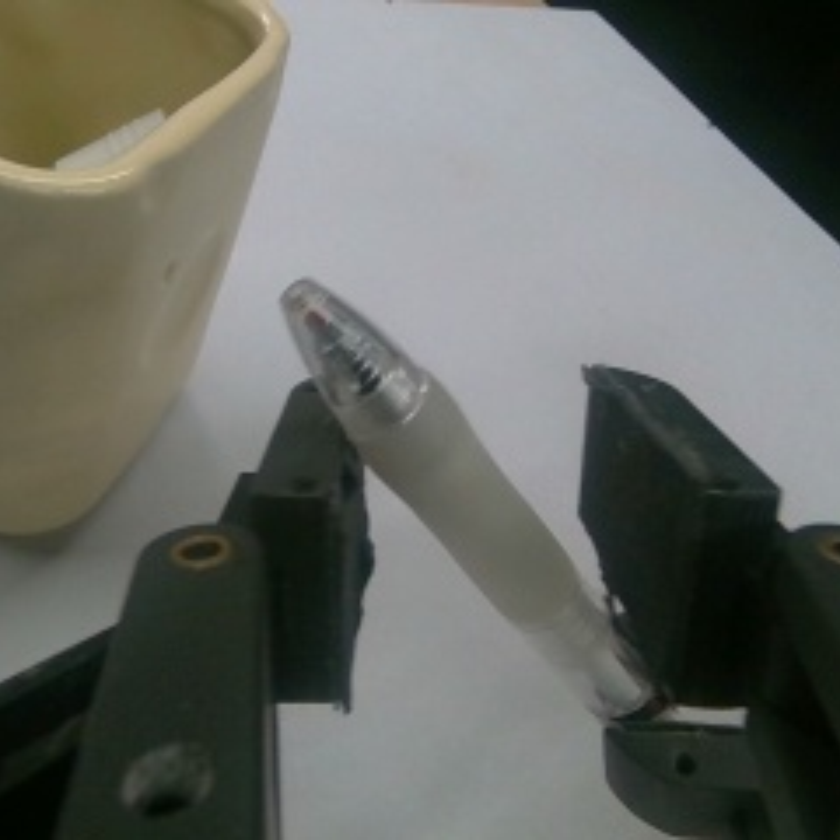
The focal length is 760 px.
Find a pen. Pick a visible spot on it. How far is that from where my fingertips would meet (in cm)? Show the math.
Where the fingertips would meet: pixel (466, 433), depth ≈ 11.2 cm
Pen: pixel (400, 418), depth ≈ 8.5 cm
Ahead = object depth - fingertip depth = 8.5 - 11.2 = -2.7 cm
Right of the fingertips ≈ -1.0 cm
Down from the fingertips ≈ -0.2 cm
Straight-line distance = √(ahead² + right² + down²) = √((-2.7)² + (-1.0)² + (-0.2)²) = 2.9 cm
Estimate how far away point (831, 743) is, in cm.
7.0
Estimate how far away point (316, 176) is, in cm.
31.1
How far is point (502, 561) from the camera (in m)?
0.090
